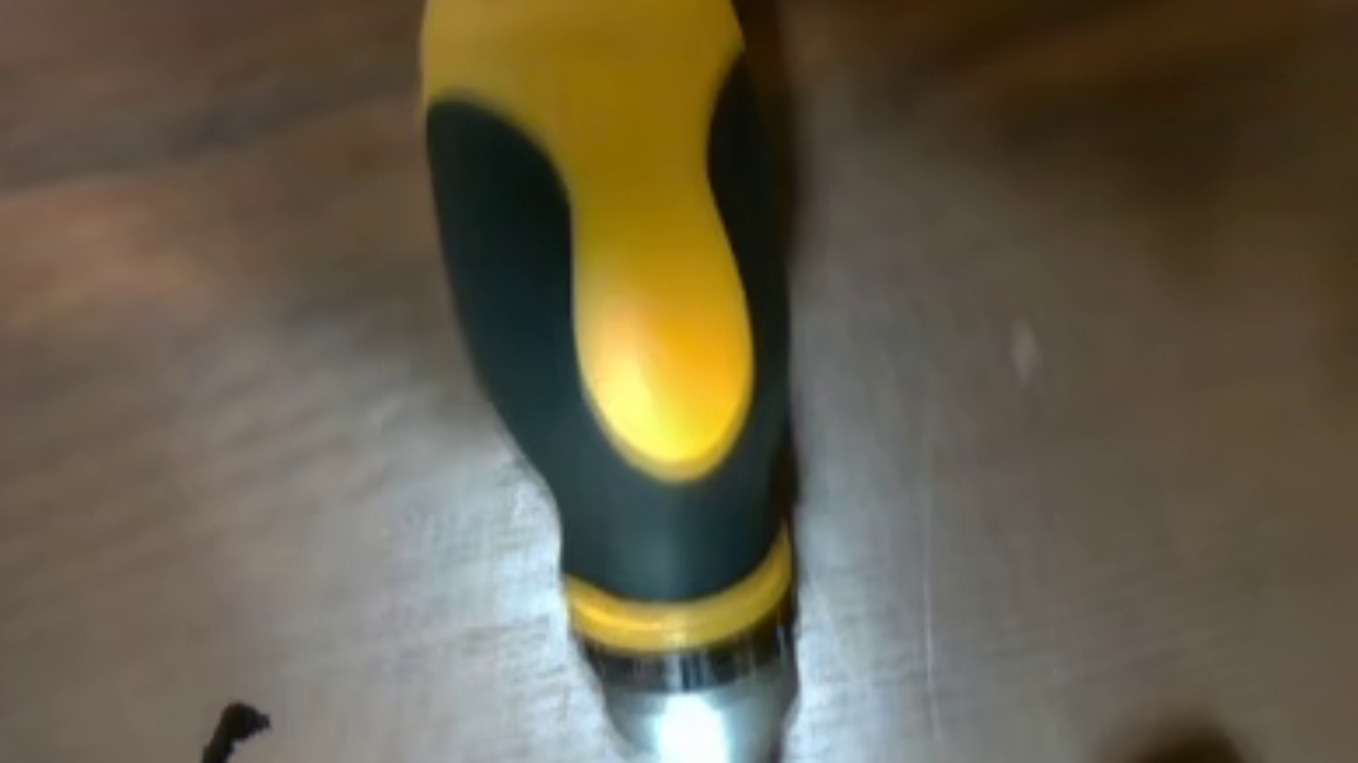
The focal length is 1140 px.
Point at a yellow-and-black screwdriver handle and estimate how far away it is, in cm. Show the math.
Location: (600, 155)
Endpoints: (454, 283), (783, 232)
Size in pixels = sqrt((783 - 454)**2 + (283 - 232)**2) = 333 px
True size ~ 2.8 cm
Distance from the camera = focal length * true size / size in pixels = 1140 * 2.8 / 333 = 9.6 cm
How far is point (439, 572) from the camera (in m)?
0.136
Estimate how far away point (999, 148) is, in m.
0.118
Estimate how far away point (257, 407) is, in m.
0.127
